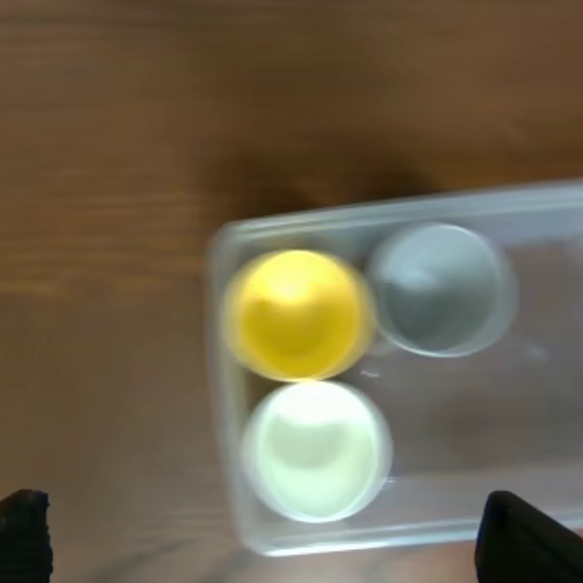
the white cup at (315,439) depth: 32.9 cm
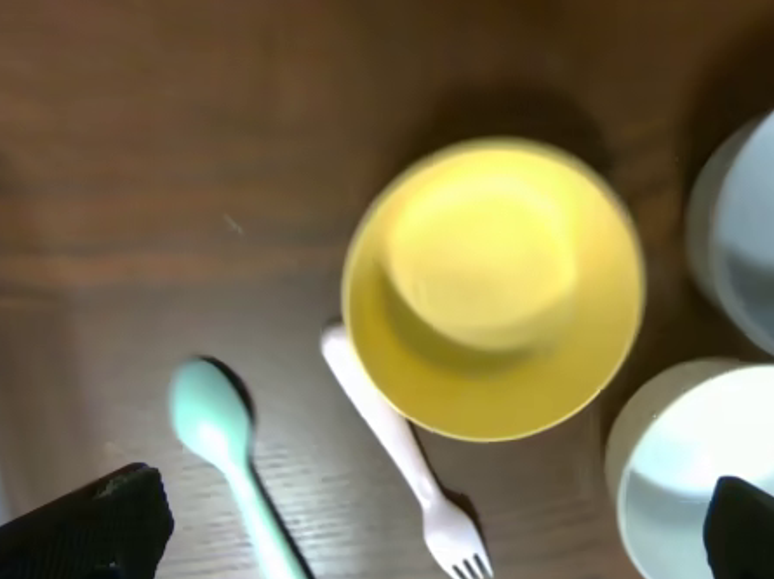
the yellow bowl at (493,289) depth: 26.4 cm
